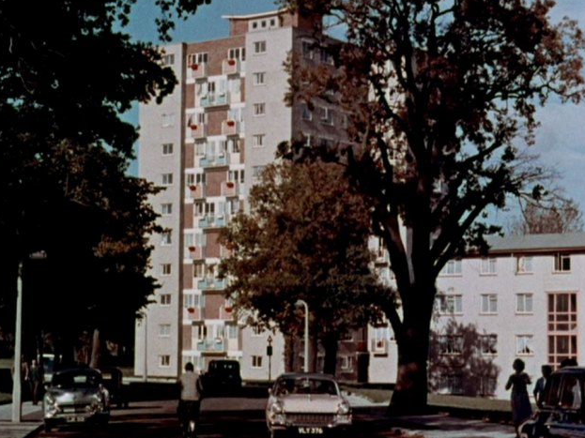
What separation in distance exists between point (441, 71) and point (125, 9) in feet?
43.6

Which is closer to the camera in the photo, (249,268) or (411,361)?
(411,361)

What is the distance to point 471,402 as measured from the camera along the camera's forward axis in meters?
60.3

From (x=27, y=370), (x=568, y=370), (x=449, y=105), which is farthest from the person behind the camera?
(x=27, y=370)

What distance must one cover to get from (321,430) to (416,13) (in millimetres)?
15879

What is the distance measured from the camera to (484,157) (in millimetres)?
39053

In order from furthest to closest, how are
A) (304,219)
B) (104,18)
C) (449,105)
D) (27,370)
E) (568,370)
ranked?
1. (304,219)
2. (27,370)
3. (449,105)
4. (104,18)
5. (568,370)

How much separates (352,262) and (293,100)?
3483cm

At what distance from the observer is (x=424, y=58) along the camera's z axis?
36697 mm

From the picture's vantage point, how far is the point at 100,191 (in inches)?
1954

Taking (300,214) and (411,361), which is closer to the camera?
(411,361)

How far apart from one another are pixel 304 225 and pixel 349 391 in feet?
32.6

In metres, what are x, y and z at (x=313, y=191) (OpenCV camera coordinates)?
(1.20, -1.58, 69.31)

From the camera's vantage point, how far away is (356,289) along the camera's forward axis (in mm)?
72032

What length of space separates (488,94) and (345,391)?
3378cm

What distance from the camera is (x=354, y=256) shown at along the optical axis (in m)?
73.9

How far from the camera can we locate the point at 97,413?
31250 mm

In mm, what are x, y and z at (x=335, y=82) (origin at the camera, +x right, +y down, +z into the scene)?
(1391, -4416, 38465)

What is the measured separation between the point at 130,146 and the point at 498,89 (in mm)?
14031

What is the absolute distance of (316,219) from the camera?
69367mm

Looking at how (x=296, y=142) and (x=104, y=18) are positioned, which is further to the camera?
(x=296, y=142)

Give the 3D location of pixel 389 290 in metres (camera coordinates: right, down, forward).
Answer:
(6.16, 4.54, 76.02)

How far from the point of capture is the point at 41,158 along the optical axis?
38.2 m
